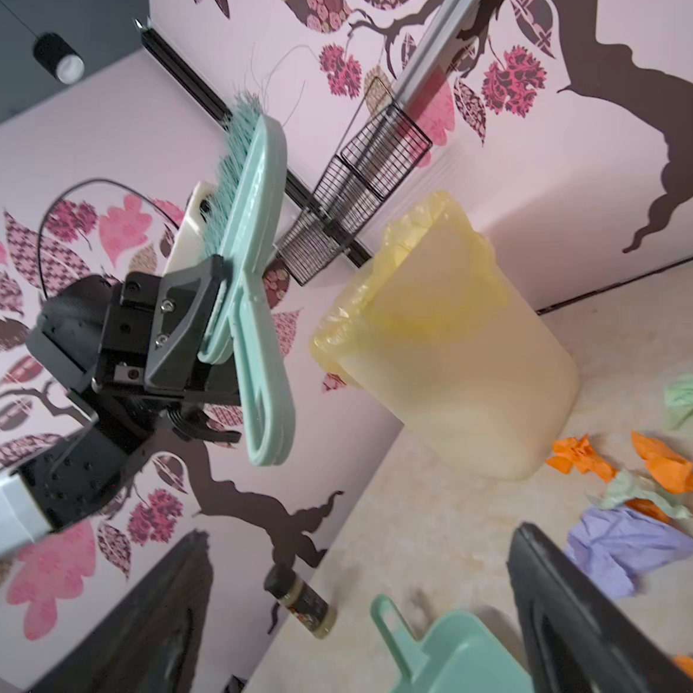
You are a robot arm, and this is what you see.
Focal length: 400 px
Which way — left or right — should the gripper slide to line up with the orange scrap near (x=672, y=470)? right
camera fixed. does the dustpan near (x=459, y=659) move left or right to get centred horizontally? left
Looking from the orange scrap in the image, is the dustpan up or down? down
